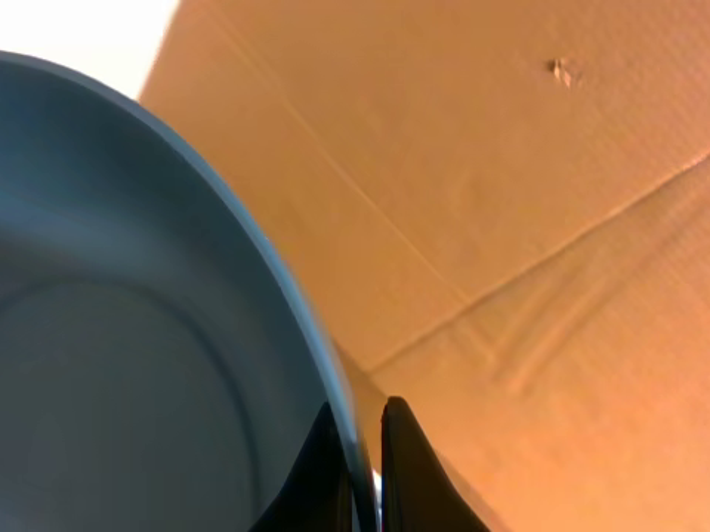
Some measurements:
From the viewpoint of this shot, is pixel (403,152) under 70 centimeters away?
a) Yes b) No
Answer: a
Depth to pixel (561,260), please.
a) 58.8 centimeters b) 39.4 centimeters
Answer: b
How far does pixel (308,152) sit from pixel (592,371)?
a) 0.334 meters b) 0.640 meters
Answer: a
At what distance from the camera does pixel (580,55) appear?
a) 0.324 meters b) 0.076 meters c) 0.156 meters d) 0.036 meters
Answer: a
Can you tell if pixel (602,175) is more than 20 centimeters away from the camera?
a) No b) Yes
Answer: b
